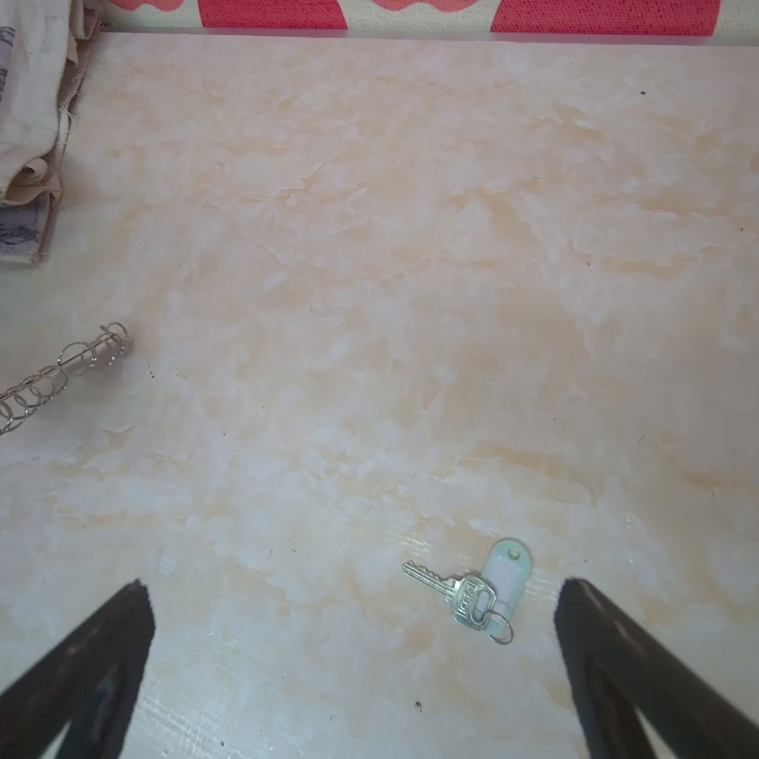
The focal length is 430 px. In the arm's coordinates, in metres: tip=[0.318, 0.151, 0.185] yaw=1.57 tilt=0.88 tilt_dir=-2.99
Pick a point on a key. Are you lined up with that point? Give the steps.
Key: pixel (456, 592)
Spot straight below the gripper: (405, 579)
Offset right in the picture ~ 0.029 m
Offset up in the picture ~ -0.006 m
Picture right, in the arm's axes = (cos(yaw), sin(yaw)) = (cos(1.57), sin(1.57)) = (0.001, 1.000)
Picture up, in the arm's axes = (-sin(yaw), cos(yaw)) = (-1.000, 0.001)
Move = offset right * picture right + offset up * picture up = 0.029 * (0.001, 1.000) + (-0.006) * (-1.000, 0.001) = (0.006, 0.029) m
Target = tip + move = (0.318, 0.151) + (0.006, 0.029) = (0.324, 0.180) m
Distance to move = sqrt(0.006**2 + 0.029**2) = 0.030 m
Lined up (within 0.02 m)? 0.030 >= 0.02, so no
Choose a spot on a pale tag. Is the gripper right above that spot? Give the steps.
Pale tag: pixel (506, 577)
Spot straight below the gripper: (405, 579)
Offset right in the picture ~ 0.058 m
Offset up in the picture ~ 0.002 m
Picture right, in the arm's axes = (cos(yaw), sin(yaw)) = (cos(1.57), sin(1.57)) = (0.001, 1.000)
Picture up, in the arm's axes = (-sin(yaw), cos(yaw)) = (-1.000, 0.001)
Move = offset right * picture right + offset up * picture up = 0.058 * (0.001, 1.000) + 0.002 * (-1.000, 0.001) = (-0.002, 0.058) m
Target = tip + move = (0.318, 0.151) + (-0.002, 0.058) = (0.316, 0.209) m
Distance to move = sqrt((-0.002)**2 + 0.058**2) = 0.058 m
Lined up (within 0.02 m)? 0.058 >= 0.02, so no
